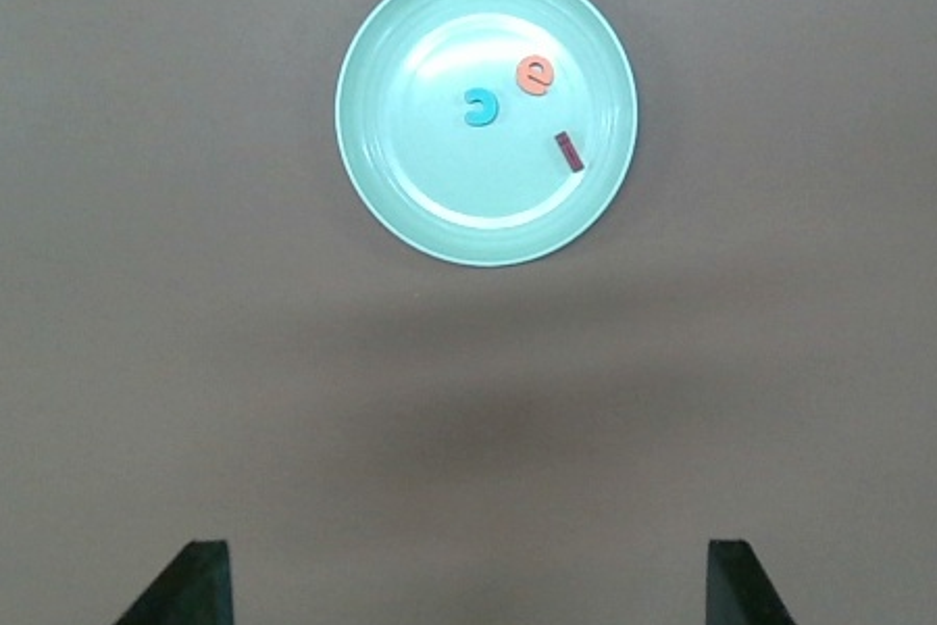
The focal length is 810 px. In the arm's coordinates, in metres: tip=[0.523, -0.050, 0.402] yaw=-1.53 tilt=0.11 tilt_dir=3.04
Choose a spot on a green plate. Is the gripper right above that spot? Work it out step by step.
Green plate: pixel (471, 192)
Where the gripper would land: (516, 229)
Error right in the image ≈ -0.031 m
Error up in the image ≈ 0.025 m
Image right, in the arm's axes = (cos(yaw), sin(yaw)) = (cos(-1.53), sin(-1.53)) = (0.041, -0.999)
Image up, in the arm's axes = (-sin(yaw), cos(yaw)) = (0.999, 0.041)
Move = error right · image right + error up · image up = -0.031 · (0.041, -0.999) + 0.025 · (0.999, 0.041) = (0.024, 0.032) m
New position = tip + move = (0.523, -0.050) + (0.024, 0.032) = (0.547, -0.018) m
Length of the move = √(0.024² + 0.032²) = 0.040 m
Lined up (within 0.02 m)? 0.040 ≥ 0.02, so no
